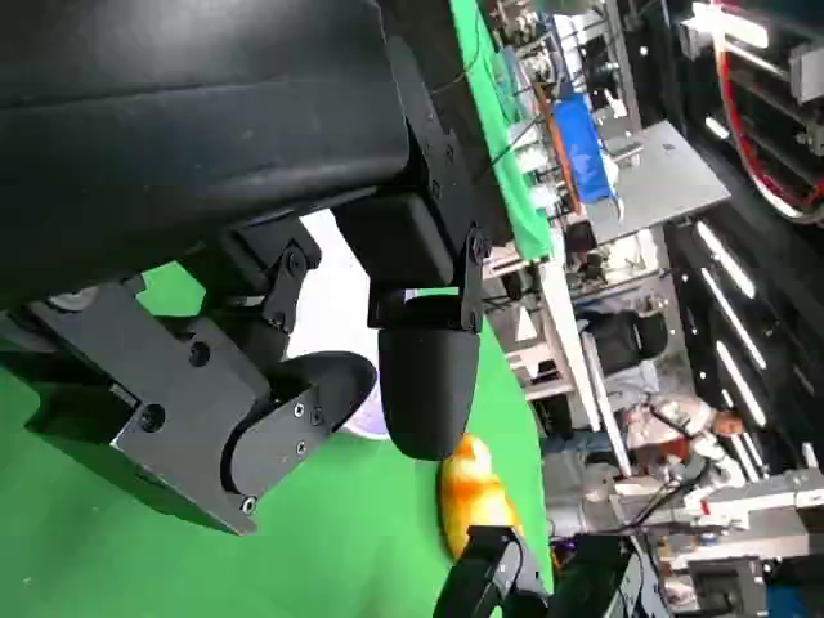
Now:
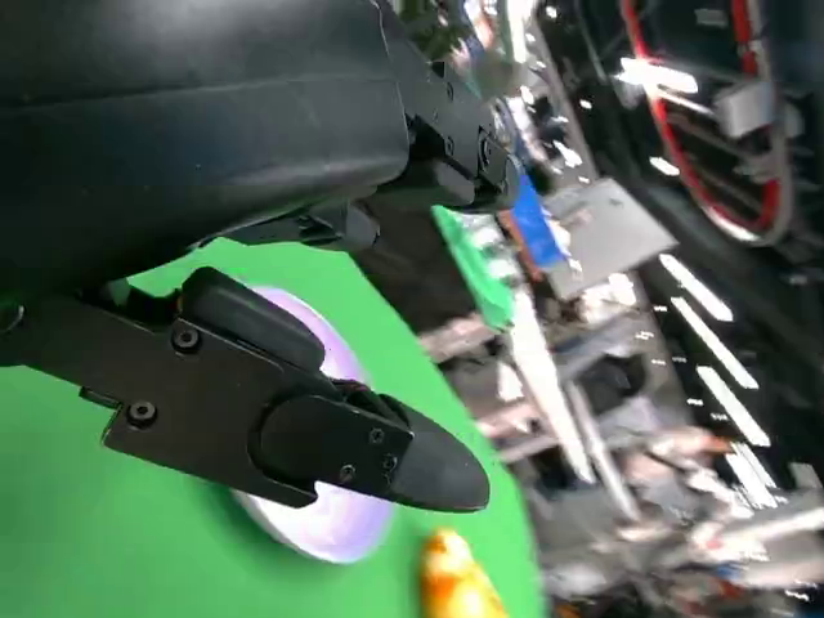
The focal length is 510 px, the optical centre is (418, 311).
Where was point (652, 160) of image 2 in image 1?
[706, 119]
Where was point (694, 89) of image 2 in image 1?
[765, 43]
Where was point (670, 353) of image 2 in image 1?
[681, 323]
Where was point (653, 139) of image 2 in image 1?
[711, 96]
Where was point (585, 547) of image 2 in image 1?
[575, 495]
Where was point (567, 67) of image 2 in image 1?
[629, 5]
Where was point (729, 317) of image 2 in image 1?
[753, 294]
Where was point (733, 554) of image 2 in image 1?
[720, 520]
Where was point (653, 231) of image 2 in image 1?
[706, 181]
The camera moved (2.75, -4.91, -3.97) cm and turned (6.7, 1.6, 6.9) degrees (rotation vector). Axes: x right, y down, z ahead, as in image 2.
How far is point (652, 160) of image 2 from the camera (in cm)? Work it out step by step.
Same point in image 1: (706, 119)
Lens distortion: small
Without the rotation = (706, 119) rotated by (-6.7, -1.6, -6.9) degrees = (657, 156)
Shift in x = 657 − 652 = 5 px, too small to triangulate
Depth by eye ≈ 627.3 cm
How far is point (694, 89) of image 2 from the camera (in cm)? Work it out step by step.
Same point in image 1: (765, 43)
Lens distortion: small
Without the rotation = (765, 43) rotated by (-6.7, -1.6, -6.9) degrees = (698, 83)
Shift in y = 83 − 89 = -6 px, too small to triangulate
Depth by eye ≈ 516.0 cm
